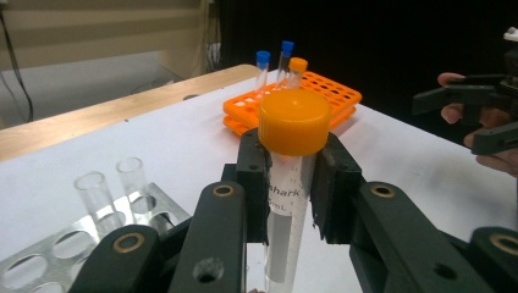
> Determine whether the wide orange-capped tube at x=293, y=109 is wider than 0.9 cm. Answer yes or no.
Yes.
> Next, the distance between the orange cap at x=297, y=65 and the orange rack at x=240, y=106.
About 10.1 cm.
